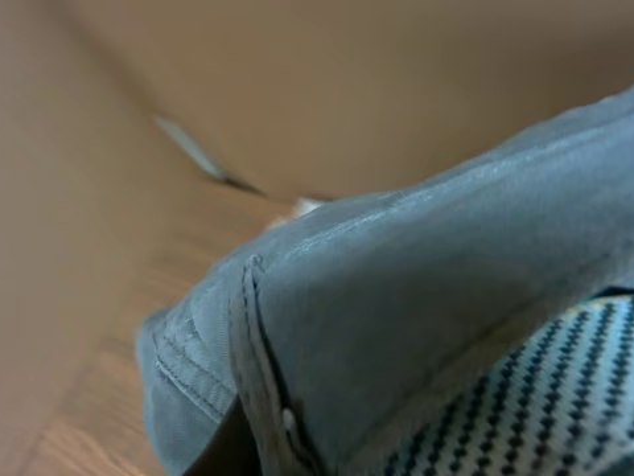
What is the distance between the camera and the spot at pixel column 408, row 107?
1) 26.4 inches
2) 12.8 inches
2) 12.8 inches
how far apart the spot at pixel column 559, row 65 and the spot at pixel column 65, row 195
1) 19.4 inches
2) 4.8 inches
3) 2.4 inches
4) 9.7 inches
1) 19.4 inches
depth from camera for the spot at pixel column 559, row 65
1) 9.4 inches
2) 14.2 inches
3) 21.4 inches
1) 9.4 inches
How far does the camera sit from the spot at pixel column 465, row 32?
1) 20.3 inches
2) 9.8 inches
2) 9.8 inches
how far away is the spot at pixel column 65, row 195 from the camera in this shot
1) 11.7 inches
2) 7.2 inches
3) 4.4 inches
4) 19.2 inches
4) 19.2 inches
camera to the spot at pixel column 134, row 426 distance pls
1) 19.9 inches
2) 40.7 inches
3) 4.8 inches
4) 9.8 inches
1) 19.9 inches
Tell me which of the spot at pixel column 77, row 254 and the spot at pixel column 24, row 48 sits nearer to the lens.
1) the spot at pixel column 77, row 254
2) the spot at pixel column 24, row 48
2) the spot at pixel column 24, row 48
